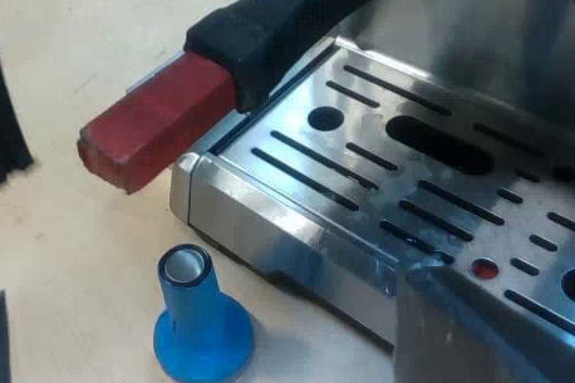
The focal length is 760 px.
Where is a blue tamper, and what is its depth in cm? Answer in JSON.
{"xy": [202, 330], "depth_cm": 35.6}
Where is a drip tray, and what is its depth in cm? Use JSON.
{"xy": [372, 171], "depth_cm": 37.5}
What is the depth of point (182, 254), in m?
0.344
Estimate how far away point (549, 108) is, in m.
0.375
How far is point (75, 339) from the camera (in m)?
0.403
